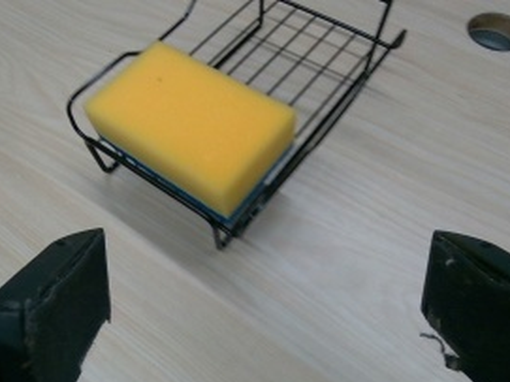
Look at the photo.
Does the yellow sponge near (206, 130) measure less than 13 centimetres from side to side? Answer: yes
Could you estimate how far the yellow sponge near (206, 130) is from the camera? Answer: Its depth is about 23 centimetres.
